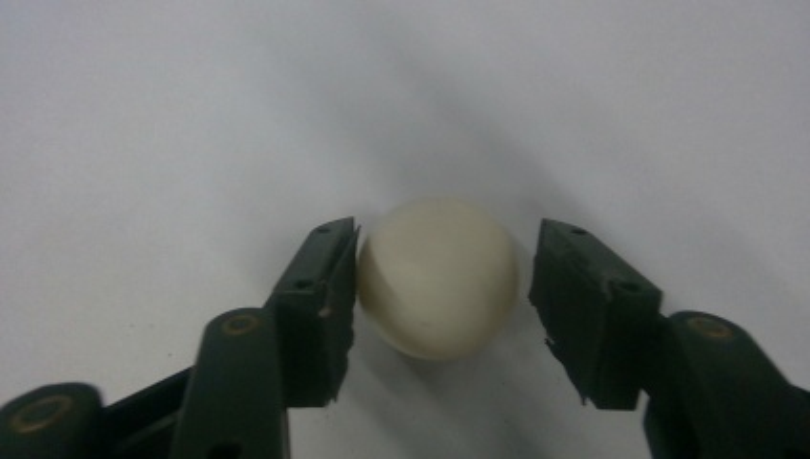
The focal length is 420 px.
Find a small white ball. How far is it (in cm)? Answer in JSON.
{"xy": [436, 266], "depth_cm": 7.6}
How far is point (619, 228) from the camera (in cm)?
13.2
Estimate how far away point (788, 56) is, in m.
0.15
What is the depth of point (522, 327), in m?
0.12
